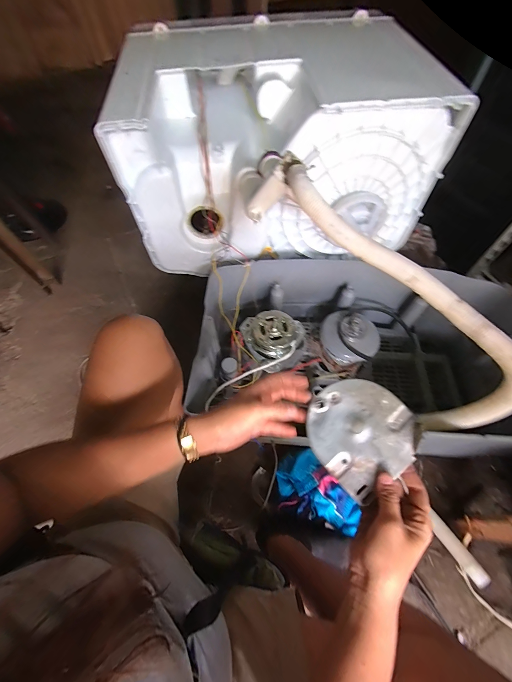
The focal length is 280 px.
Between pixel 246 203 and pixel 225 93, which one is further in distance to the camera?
pixel 225 93

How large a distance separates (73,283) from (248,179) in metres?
0.871

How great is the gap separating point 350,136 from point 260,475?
32.35 inches

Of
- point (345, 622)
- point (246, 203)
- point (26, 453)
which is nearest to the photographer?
point (345, 622)

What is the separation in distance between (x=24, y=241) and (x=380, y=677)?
1.600 metres

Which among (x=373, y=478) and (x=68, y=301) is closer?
(x=373, y=478)

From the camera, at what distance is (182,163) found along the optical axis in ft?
2.270

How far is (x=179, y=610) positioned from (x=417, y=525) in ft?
0.890

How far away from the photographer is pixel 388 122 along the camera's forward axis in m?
0.574

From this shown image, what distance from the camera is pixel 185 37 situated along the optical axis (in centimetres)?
79.1

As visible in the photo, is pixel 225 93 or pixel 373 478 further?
pixel 225 93

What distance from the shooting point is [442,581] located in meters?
0.659

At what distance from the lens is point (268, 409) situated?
346mm

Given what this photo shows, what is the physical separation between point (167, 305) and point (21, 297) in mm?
532

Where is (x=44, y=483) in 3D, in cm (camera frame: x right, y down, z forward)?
(-23.2, 15.6, 31.2)

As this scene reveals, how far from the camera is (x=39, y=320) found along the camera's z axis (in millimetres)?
1028

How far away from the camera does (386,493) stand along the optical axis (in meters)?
0.323

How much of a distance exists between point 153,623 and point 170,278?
1062mm

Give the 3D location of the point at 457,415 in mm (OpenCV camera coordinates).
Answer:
(393, 146, 555)

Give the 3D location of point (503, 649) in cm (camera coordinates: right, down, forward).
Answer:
(53.3, 66.4, 61.1)

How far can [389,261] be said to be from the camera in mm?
456

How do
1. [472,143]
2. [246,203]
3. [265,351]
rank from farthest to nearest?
[472,143] > [265,351] > [246,203]

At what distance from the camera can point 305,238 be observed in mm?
783
